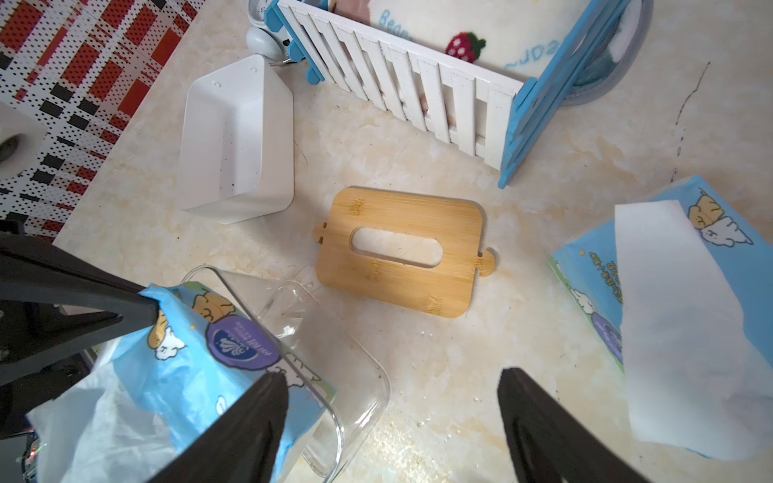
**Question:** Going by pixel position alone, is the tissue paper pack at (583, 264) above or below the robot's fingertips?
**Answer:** Above

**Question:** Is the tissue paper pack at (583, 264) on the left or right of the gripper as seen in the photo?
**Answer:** Right

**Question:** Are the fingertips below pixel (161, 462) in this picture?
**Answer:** No

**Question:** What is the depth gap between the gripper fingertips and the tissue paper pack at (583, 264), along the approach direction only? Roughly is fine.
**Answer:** Approximately 4 in

